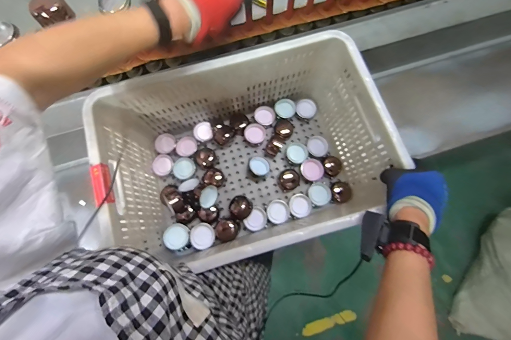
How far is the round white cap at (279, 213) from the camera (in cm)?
70.9
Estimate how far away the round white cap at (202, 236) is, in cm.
65.2
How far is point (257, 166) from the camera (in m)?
0.715
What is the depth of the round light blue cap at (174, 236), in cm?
65.4
